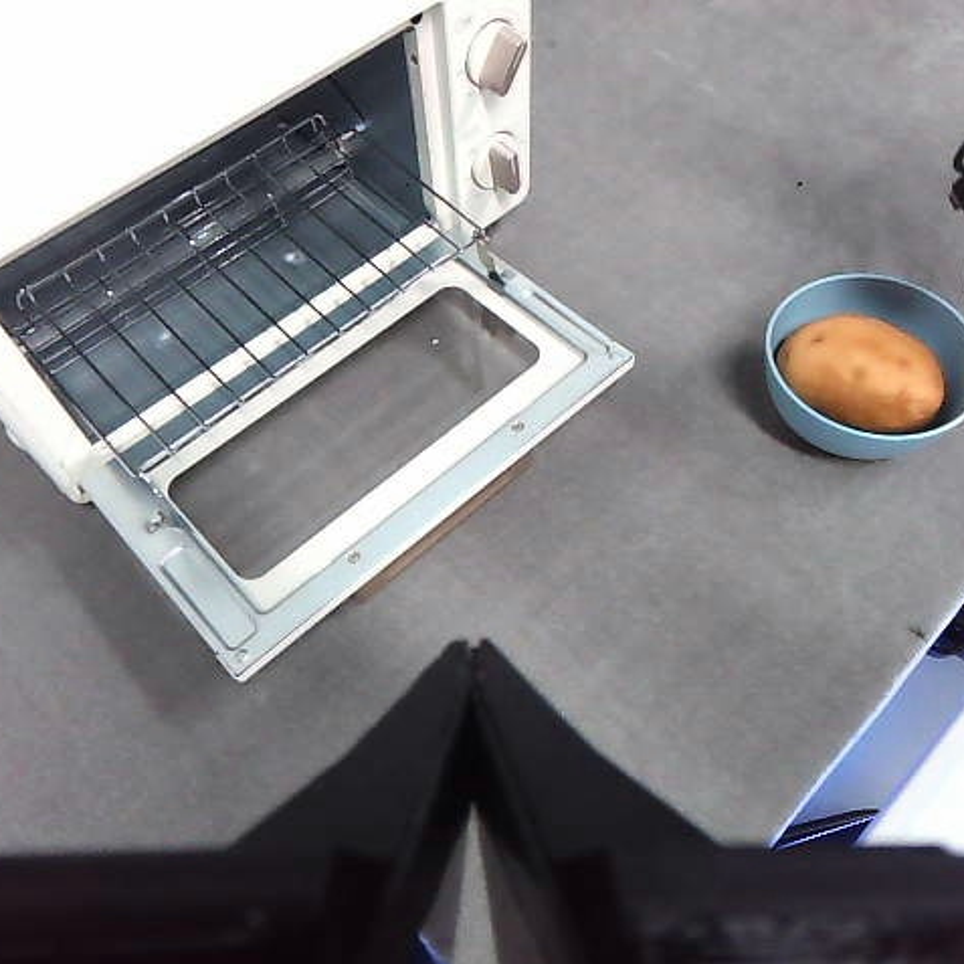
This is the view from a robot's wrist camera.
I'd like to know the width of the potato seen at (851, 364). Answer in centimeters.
6.3 cm
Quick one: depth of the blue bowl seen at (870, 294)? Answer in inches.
22.2 in
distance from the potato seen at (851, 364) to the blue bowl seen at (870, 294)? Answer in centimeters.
6.7 cm
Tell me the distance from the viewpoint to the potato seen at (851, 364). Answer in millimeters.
525 mm
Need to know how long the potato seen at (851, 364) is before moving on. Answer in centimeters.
9.1 cm
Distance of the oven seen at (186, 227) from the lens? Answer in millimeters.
625 mm
